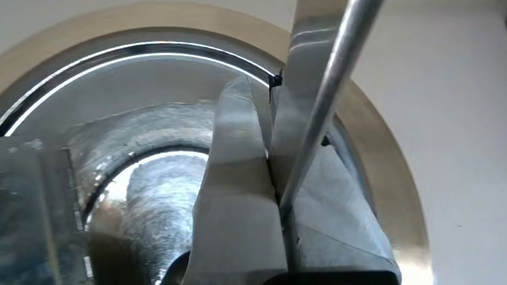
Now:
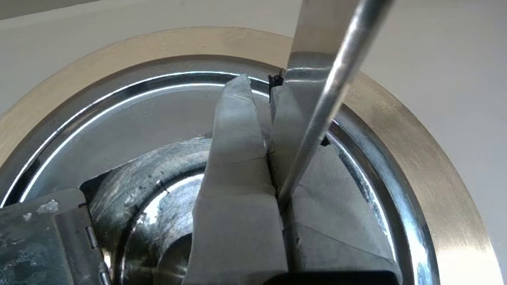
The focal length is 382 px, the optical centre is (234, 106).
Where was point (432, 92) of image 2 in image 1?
[395, 95]
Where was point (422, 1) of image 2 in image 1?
[399, 13]
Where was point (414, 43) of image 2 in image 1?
[386, 49]
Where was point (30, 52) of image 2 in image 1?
[28, 3]
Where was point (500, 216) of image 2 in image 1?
[439, 209]
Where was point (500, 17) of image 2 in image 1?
[464, 38]
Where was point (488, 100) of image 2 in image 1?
[443, 108]
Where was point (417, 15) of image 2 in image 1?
[392, 24]
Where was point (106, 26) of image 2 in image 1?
out of view
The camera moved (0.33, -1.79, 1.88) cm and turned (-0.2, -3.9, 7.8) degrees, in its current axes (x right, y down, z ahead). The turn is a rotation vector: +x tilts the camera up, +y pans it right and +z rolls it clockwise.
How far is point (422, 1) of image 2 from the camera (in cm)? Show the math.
In image 1: (399, 13)
Lens distortion: small
Corrected for the turn = (399, 13) rotated by (0.2, 3.9, -7.8) degrees = (416, -15)
Shift in y = -15 - 1 = -16 px
Pixels from centre = -15 - 106 = -121 px
Depth = (focal length × move down - pixels from centre × move ahead) / shift = (382 × (-1.79) - (-121) × 1.88) / (-16) = (-683.78 - (-227.48)) / (-16) = -456.3 / (-16) = 28.5 cm
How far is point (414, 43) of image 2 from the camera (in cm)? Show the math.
In image 1: (386, 49)
Lens distortion: small
Corrected for the turn = (386, 49) rotated by (0.2, 3.9, -7.8) degrees = (407, 23)
Shift in y = 23 - 43 = -20 px
Pixels from centre = 23 - 106 = -83 px
Depth = (focal length × move down - pixels from centre × move ahead) / shift = (382 × (-1.79) - (-83) × 1.88) / (-20) = (-683.78 - (-156.04)) / (-20) = -527.74 / (-20) = 26.4 cm
